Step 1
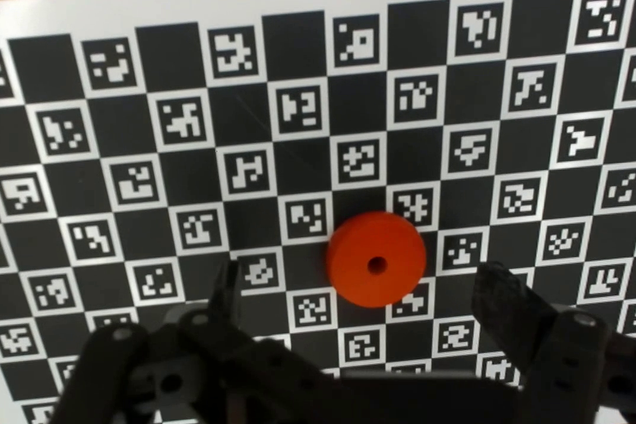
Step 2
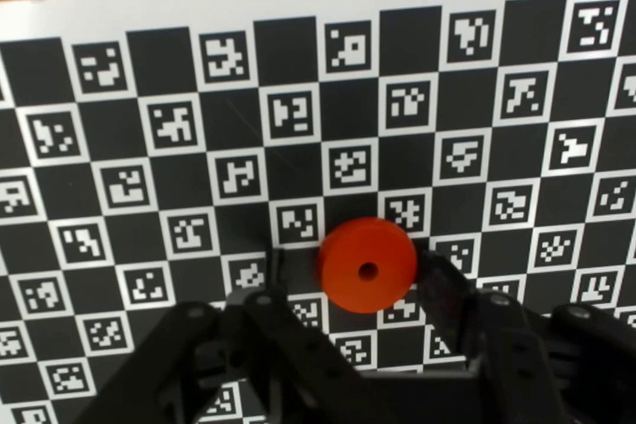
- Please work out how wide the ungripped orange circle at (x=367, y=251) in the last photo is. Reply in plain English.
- Looks like 3.6 centimetres.
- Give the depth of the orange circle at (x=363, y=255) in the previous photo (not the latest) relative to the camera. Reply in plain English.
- 15.8 centimetres, roughly.
